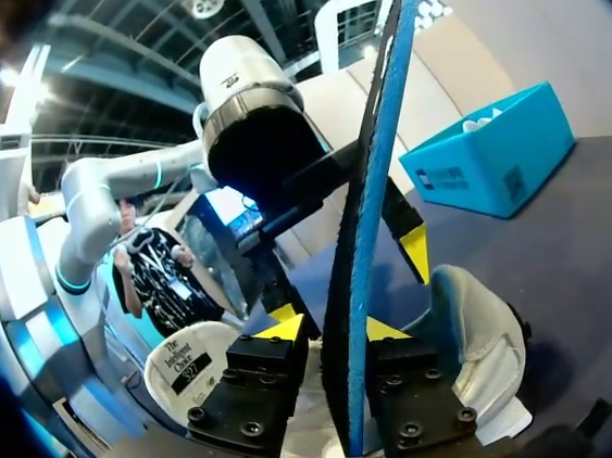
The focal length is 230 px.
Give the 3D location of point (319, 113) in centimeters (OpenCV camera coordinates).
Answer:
(8.9, -98.6, 177.5)

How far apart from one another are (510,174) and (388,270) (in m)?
0.269

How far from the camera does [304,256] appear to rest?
89.41 inches

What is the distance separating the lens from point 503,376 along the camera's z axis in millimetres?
57

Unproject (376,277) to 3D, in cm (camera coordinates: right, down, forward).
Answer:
(12.8, 8.9, 39.8)

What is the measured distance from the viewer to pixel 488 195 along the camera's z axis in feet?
0.860

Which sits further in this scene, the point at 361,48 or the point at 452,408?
the point at 361,48

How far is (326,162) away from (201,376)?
6.59 inches

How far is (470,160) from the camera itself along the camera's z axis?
0.262m

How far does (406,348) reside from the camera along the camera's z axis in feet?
0.231

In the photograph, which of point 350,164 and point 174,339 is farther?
point 350,164

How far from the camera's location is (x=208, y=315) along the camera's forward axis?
1.174m

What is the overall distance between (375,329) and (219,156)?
0.404 feet

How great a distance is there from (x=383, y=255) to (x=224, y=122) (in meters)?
0.423

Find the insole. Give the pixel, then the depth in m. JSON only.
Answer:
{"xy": [366, 215], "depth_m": 0.062}

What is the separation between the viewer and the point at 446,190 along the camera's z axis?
400 millimetres

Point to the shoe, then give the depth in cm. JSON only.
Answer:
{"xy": [470, 335], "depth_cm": 6.8}

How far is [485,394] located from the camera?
5.6cm
